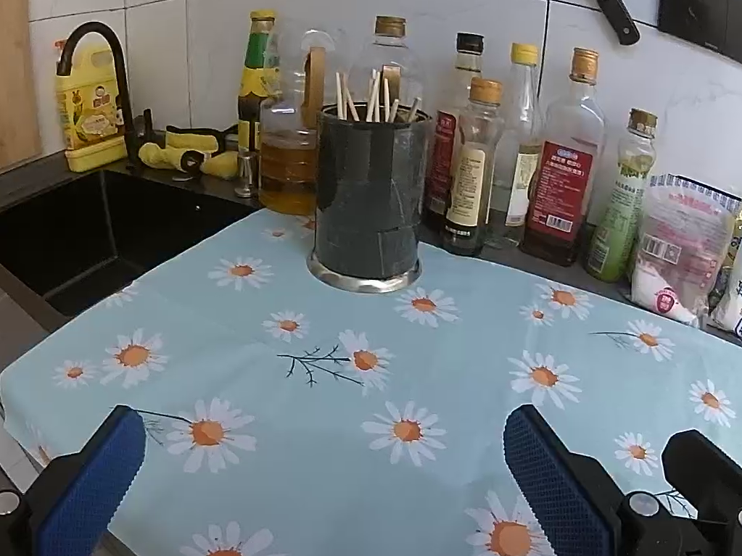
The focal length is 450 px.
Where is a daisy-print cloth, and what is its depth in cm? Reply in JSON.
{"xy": [325, 488], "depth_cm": 24.9}
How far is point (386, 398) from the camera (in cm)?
31.4
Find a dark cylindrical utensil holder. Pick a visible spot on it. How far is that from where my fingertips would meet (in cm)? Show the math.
Where the fingertips would meet: at (321, 400), depth ≈ 13.1 cm
Dark cylindrical utensil holder: at (369, 180), depth ≈ 37.9 cm
Forward = object depth − fingertip depth = 37.9 − 13.1 = 24.8 cm
Right of the fingertips ≈ 4.1 cm
Down from the fingertips ≈ -12.5 cm
Total distance = √(forward² + right² + down²) = √(24.8² + 4.1² + (-12.5)²) = 28.1 cm
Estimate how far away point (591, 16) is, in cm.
38.3
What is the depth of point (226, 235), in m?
0.525
